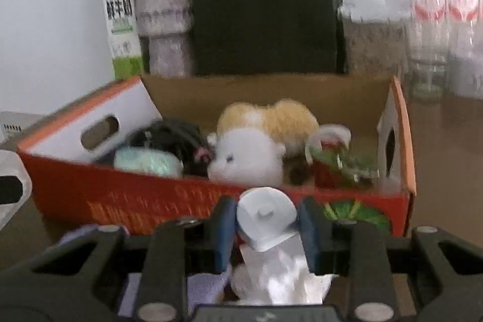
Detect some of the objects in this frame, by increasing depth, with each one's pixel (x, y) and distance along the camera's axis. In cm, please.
1. crumpled white plastic: [280, 275]; 19.4 cm
2. white plush toy: [245, 157]; 30.6 cm
3. red cardboard box: [59, 156]; 32.7 cm

